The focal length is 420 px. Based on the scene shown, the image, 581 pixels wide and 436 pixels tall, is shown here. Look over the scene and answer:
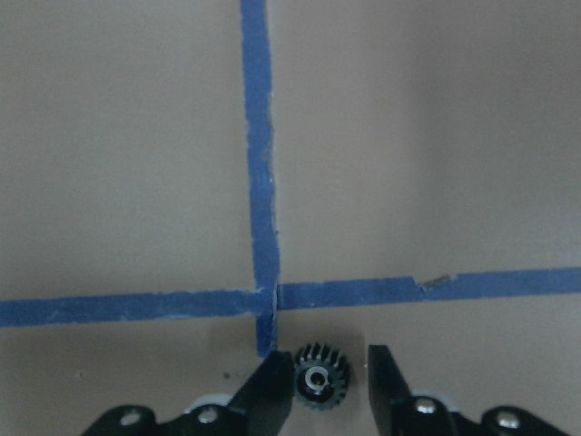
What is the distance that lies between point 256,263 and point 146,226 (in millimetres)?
42

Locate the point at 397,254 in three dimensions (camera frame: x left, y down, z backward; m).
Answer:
(-0.039, 0.013, -0.158)

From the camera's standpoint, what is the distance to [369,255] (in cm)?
15.7

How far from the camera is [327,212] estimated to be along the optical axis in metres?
0.155

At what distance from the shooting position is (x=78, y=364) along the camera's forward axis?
0.514ft

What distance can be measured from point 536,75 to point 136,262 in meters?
0.162

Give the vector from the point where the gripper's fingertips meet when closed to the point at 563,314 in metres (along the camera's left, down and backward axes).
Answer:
(-0.092, -0.021, -0.002)

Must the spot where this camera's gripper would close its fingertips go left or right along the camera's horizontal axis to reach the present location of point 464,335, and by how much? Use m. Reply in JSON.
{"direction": "right", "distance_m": 0.053}

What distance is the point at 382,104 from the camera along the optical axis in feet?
0.502

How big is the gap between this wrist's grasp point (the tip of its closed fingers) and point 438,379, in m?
0.044

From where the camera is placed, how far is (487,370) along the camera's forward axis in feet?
0.533

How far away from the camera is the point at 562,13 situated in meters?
0.153

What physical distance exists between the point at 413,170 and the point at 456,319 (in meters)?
0.059

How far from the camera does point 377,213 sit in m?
0.156

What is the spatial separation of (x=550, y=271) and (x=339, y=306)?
82mm

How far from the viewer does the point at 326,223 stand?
0.156m

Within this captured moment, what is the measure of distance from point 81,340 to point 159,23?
0.389 feet

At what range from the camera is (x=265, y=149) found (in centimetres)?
15.3

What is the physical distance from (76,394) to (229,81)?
129 mm

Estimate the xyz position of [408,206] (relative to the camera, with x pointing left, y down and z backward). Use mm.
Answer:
(-43, -5, -156)

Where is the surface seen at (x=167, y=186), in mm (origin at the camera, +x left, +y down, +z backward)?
(45, -12, -153)

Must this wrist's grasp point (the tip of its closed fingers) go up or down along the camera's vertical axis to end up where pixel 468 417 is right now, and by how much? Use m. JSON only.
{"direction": "down", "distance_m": 0.020}
